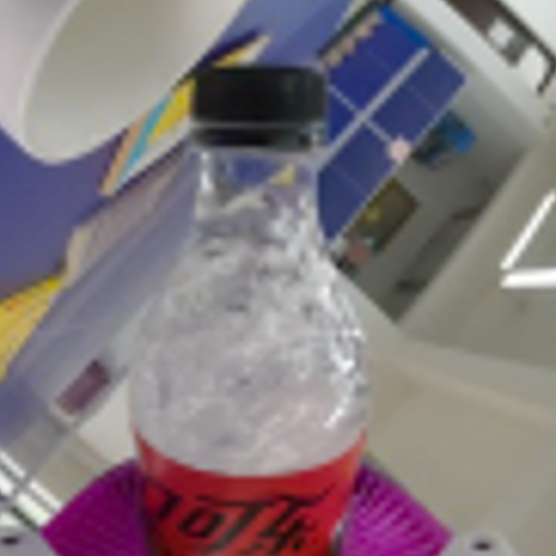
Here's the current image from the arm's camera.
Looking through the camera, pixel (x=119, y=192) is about 59.9 centimeters away.
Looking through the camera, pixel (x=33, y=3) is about 9.1 centimeters away.
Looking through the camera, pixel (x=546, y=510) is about 266.1 centimeters away.
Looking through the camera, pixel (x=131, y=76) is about 16.1 centimeters away.
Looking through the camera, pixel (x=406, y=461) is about 531.4 centimeters away.
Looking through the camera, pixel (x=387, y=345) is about 634.9 centimeters away.
